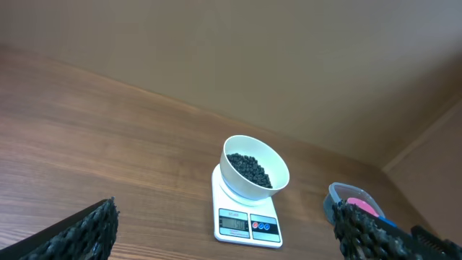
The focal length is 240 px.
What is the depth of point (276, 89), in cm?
79.5
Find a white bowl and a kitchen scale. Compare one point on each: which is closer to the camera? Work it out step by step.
White bowl: at (242, 144), depth ≈ 58.4 cm
Kitchen scale: at (246, 223), depth ≈ 48.5 cm
Comparison: 48.5 < 58.4
Closer: kitchen scale
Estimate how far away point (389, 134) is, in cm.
96.1
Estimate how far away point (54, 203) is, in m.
0.374
